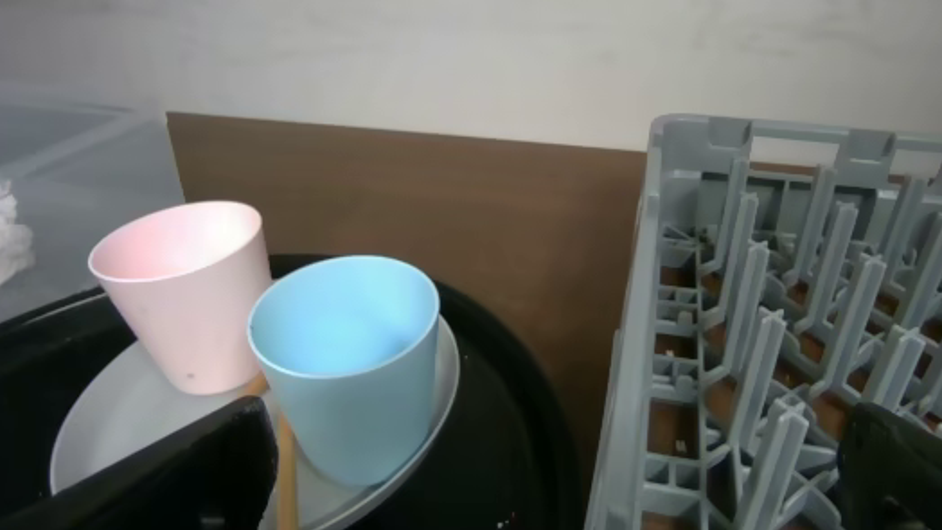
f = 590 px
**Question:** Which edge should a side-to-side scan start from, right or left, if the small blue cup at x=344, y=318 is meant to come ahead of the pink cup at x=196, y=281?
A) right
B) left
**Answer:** A)

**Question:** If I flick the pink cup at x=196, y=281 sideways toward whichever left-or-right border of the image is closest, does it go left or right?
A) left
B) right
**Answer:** A)

